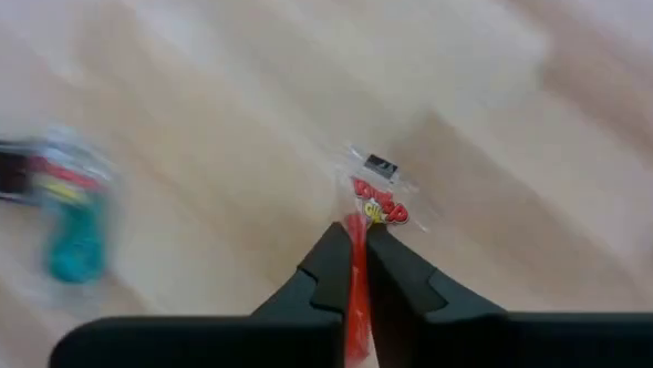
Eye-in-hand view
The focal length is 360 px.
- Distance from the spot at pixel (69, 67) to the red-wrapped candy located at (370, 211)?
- They're about 14.3 cm apart.
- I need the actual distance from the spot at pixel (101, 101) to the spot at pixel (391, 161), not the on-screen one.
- Roughly 12.4 cm in a straight line.
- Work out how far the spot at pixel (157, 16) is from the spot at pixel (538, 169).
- I'd say 15.6 cm.
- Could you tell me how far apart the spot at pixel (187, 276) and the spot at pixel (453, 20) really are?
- It comes to 14.1 cm.
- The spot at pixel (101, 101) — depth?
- Depth: 15.3 cm.
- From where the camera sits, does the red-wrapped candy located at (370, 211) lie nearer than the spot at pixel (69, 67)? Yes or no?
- yes
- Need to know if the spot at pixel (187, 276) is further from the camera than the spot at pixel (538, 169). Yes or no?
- yes
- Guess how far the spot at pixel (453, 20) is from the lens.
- The spot at pixel (453, 20) sits about 12.4 cm away.
